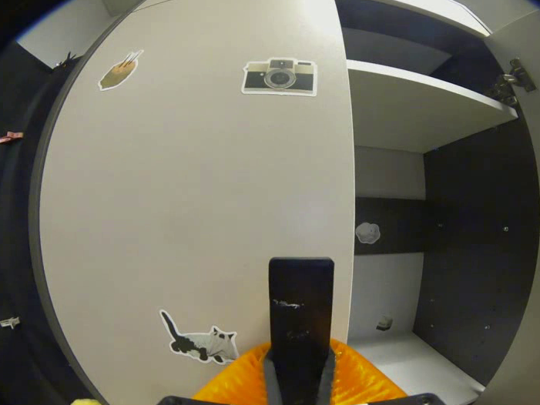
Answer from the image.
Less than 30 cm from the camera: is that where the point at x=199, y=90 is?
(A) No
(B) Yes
(B)
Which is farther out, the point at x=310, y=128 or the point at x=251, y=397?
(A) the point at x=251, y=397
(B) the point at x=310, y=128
(B)
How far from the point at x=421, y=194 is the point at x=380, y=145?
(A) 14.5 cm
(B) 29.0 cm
(A)
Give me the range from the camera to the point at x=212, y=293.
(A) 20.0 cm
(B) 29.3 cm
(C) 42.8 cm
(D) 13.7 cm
(D)
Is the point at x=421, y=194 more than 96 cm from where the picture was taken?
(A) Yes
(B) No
(B)
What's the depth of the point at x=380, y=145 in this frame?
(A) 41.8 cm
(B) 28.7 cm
(A)
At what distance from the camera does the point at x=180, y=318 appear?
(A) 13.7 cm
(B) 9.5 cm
(A)
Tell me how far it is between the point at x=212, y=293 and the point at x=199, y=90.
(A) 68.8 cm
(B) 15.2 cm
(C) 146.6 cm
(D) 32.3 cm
(B)
